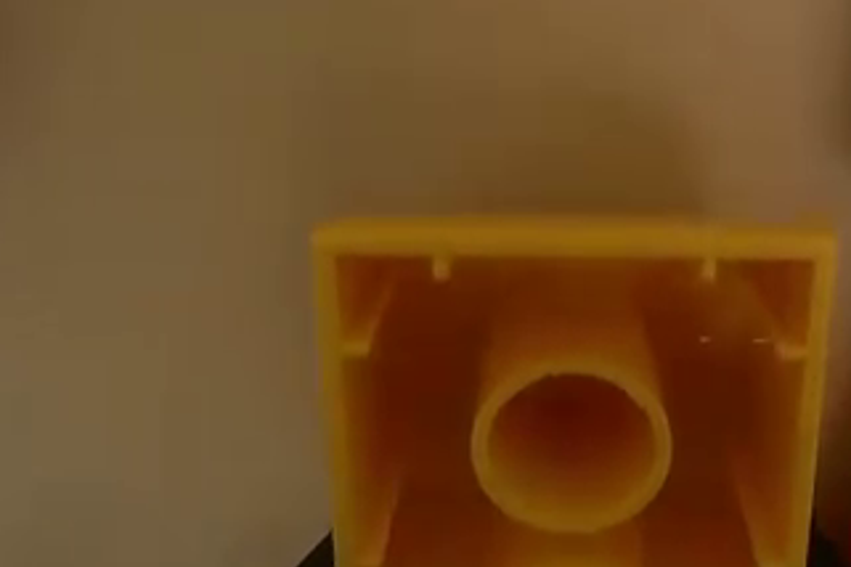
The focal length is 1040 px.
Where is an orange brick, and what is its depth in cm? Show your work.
Position in the image: (568, 563)
Endpoints: (332, 516), (809, 516)
Span in pixels = 809 - 332 = 477 px
Real span ≈ 3.2 cm
Distance = focal length × real span / span in pixels = 1040 × 3.2 / 477 = 7.0 cm
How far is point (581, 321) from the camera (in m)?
0.069
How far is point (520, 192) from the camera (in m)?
0.085
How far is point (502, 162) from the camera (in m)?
0.085
